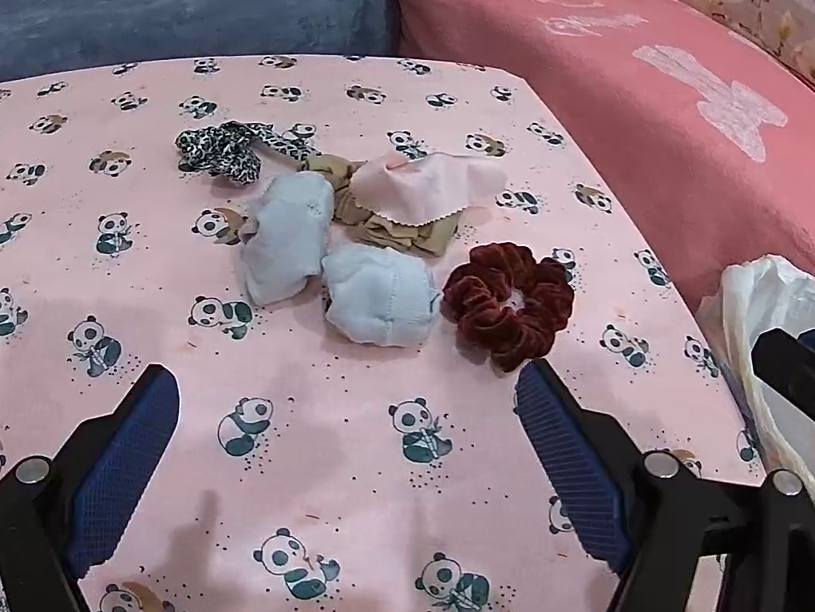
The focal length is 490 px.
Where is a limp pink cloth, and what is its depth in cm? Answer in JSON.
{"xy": [397, 188], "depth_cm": 26.7}
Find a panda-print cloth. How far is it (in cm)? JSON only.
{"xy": [344, 559], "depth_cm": 17.9}
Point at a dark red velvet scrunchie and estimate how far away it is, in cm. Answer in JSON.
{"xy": [477, 292], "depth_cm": 26.2}
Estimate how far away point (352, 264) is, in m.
0.241
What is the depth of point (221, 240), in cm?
29.5
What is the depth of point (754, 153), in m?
0.397
